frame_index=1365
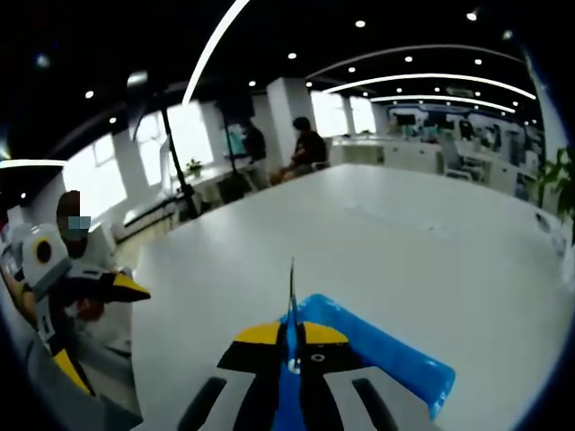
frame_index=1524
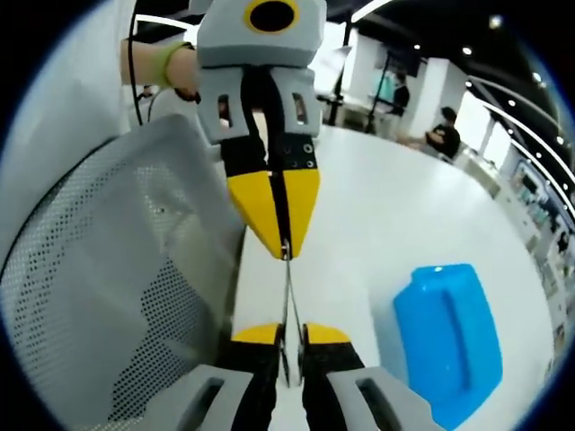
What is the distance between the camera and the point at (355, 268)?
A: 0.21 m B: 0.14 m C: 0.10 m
A: 0.21 m
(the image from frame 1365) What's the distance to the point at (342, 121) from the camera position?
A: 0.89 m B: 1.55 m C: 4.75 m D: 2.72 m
C: 4.75 m
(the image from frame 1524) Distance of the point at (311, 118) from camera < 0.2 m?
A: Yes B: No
A: Yes
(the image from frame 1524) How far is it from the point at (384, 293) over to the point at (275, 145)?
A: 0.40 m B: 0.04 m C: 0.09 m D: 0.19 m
D: 0.19 m
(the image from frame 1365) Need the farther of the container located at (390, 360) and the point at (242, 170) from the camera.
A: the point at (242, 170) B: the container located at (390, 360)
A: the point at (242, 170)
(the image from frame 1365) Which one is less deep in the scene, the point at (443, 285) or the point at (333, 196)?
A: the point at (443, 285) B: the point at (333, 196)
A: the point at (443, 285)
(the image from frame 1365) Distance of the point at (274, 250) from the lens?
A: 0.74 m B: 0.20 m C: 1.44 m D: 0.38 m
D: 0.38 m
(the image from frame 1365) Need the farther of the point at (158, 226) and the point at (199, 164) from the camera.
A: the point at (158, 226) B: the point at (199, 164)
A: the point at (158, 226)
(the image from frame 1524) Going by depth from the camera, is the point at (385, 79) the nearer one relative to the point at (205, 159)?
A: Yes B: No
B: No
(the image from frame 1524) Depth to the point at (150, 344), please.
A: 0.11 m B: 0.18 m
A: 0.11 m
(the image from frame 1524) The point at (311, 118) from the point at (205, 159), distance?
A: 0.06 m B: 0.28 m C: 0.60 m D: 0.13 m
D: 0.13 m
